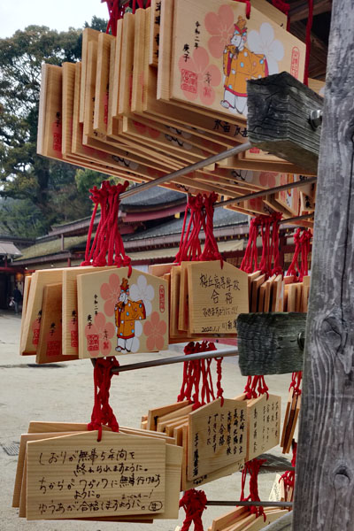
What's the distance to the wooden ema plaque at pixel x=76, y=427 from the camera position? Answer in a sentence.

The estimated depth of the wooden ema plaque at pixel x=76, y=427 from the camera is 68.9 centimeters.

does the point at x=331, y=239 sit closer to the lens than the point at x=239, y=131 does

Yes

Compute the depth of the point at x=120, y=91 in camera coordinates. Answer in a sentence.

From the viewpoint of this photo, the point at x=120, y=91 is 60.2 centimeters away.

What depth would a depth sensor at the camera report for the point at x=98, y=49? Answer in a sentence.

Along the camera's viewing axis, the point at x=98, y=49 is 63.7 centimeters out.

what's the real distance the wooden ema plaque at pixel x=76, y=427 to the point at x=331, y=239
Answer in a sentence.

The distance separating the wooden ema plaque at pixel x=76, y=427 and the point at x=331, y=239 is roughly 31.1 centimeters.

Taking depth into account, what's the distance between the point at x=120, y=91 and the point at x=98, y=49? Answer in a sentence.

The distance from the point at x=120, y=91 to the point at x=98, y=49 is 6.0 centimeters.

